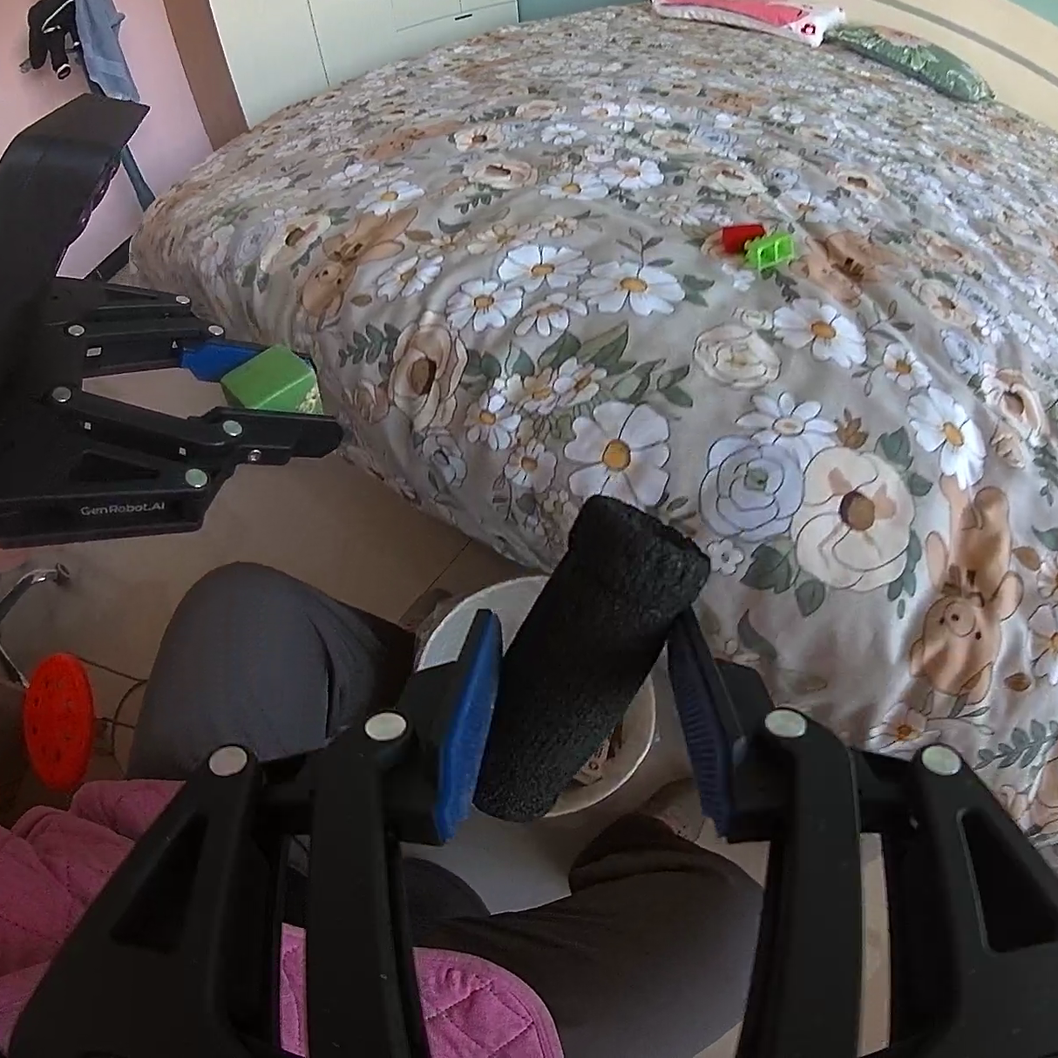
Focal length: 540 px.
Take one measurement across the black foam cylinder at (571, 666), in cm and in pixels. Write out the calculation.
Actual size ≈ 3.0 cm
Opposite edges: (515, 637), (633, 699)
Apparent size = √((633 − 515)² + (699 − 637)²) = 133 px
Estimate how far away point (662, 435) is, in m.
0.33
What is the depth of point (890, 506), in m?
0.30
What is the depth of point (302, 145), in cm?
68.6
